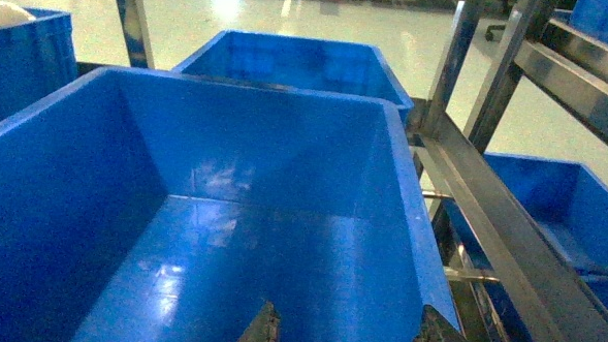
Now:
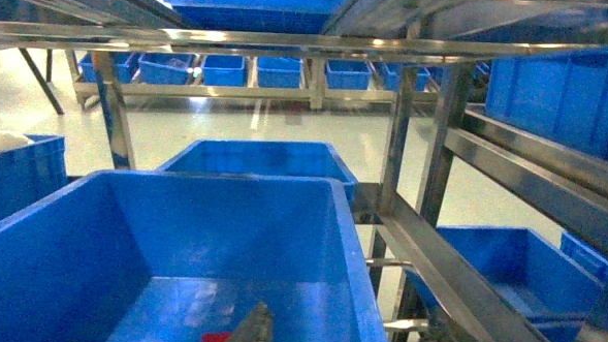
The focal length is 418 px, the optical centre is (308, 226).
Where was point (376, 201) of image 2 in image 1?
[419, 121]
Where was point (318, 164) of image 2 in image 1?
[361, 71]
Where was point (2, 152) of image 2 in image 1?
out of view
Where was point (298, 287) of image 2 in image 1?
[331, 223]
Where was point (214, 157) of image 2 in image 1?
[241, 53]
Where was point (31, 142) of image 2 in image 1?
[32, 18]
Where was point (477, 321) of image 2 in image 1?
[527, 281]
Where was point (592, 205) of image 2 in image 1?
out of view
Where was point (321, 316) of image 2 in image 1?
[355, 260]
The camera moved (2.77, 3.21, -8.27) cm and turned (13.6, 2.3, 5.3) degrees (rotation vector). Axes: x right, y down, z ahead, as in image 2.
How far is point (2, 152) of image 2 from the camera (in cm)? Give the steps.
Match in image 1: out of view, so can't triangulate
Estimated depth ~ 75.8 cm
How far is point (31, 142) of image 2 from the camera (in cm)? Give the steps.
Match in image 1: (32, 18)
Lens distortion: small
Without the rotation = (32, 18) rotated by (-13.6, -2.3, -5.3) degrees = (17, 152)
Shift in x = 17 - 31 = -14 px
Pixels from centre = 17 - 308 = -291 px
Depth = (focal length * move right - pixels from centre * move ahead) / shift = (418 * 2.77 - (-291) * (-8.27)) / (-14) = (1157.86 - 2406.57) / (-14) = -1248.71 / (-14) = 89.2 cm
